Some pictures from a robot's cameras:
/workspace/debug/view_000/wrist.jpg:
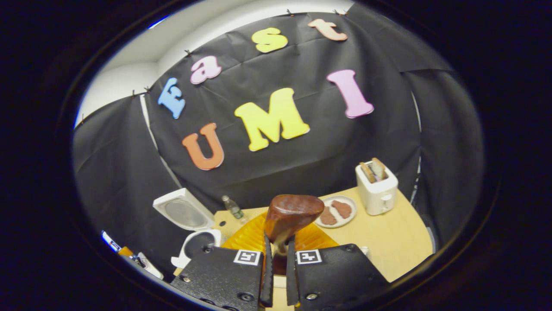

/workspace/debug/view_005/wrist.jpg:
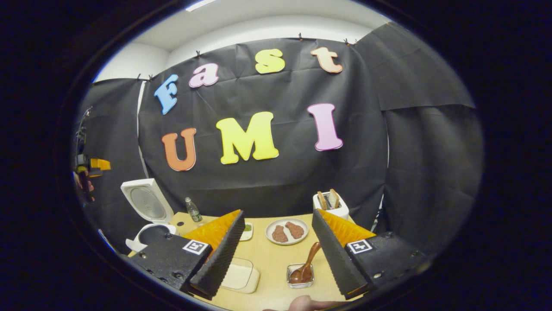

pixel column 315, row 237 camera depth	516 millimetres
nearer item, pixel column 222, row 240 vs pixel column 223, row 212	Pixel column 222, row 240
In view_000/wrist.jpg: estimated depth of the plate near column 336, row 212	557 millimetres
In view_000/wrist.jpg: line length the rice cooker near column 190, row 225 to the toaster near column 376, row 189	812 millimetres
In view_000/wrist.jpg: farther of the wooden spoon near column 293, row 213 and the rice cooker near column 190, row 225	The rice cooker
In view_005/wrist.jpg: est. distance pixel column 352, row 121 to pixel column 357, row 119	40 millimetres
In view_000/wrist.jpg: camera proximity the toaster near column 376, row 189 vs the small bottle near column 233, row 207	The toaster
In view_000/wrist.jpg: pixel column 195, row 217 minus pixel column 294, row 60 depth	-151 millimetres
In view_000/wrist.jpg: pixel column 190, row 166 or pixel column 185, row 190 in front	Pixel column 185, row 190
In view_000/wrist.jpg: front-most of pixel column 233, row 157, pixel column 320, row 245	Pixel column 320, row 245
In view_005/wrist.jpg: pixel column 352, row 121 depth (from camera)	792 millimetres
